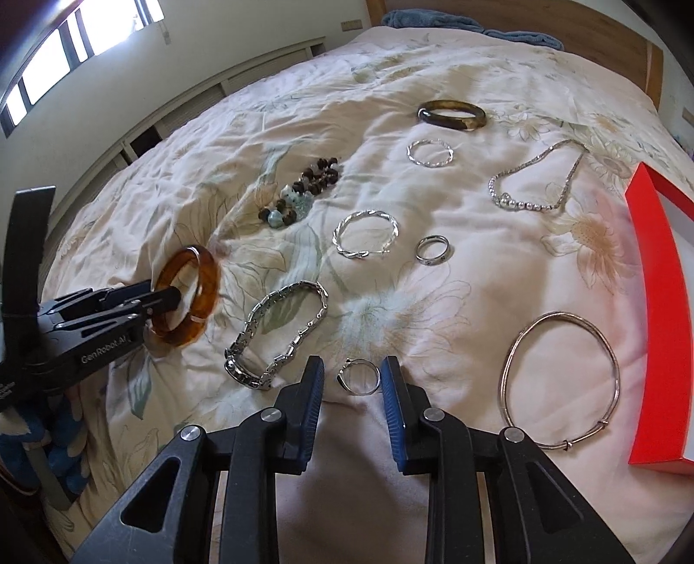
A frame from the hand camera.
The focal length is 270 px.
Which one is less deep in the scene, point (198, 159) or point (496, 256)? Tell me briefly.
Point (496, 256) is in front.

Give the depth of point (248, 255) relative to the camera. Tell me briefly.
16.3 centimeters or so.

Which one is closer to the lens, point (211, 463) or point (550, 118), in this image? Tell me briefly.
Point (211, 463) is nearer the lens.

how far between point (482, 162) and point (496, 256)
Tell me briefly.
Around 10.5 centimeters, point to point.

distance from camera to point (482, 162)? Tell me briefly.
It's roughly 18.0 centimeters from the lens.

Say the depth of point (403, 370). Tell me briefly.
Roughly 10.3 centimeters from the viewpoint.

